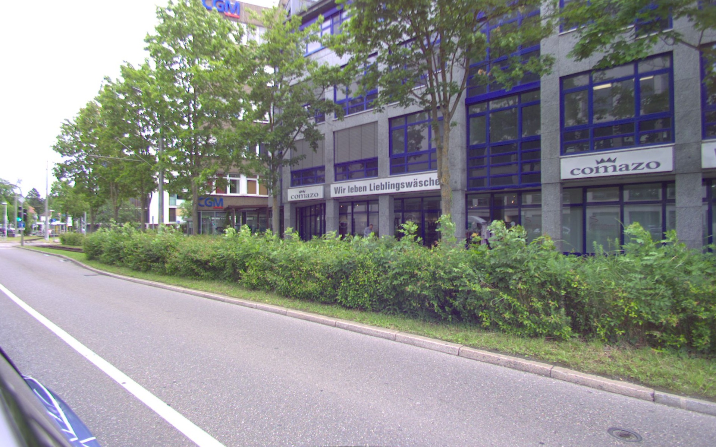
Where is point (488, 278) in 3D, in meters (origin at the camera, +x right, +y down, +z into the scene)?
(1.85, 0.75, 5.05)

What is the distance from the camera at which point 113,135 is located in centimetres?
2773

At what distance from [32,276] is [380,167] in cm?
1438

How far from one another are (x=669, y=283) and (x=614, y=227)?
12316mm

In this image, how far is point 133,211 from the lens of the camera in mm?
58688

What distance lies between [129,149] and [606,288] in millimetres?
30696

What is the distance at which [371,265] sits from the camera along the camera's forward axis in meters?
6.34

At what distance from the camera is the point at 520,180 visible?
48.3ft

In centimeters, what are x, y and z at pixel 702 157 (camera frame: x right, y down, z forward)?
(1014, -184, 1079)

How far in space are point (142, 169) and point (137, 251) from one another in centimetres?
1459

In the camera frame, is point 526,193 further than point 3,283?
Yes

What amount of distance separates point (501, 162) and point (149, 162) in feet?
76.2

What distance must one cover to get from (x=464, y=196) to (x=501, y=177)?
1.65 m

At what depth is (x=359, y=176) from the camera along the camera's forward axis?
19502 mm

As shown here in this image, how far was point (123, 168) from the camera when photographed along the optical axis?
104ft

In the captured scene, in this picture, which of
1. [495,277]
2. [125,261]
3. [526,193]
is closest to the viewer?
[495,277]

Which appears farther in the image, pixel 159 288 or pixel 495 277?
pixel 159 288

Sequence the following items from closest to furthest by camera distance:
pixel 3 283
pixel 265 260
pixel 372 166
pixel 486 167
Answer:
1. pixel 265 260
2. pixel 3 283
3. pixel 486 167
4. pixel 372 166

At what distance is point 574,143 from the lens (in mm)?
13093

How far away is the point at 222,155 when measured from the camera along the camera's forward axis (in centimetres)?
2230

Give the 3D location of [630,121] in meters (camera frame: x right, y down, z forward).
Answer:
(9.01, -3.19, 12.05)

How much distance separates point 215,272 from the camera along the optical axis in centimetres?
1018

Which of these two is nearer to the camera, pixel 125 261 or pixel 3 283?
pixel 3 283
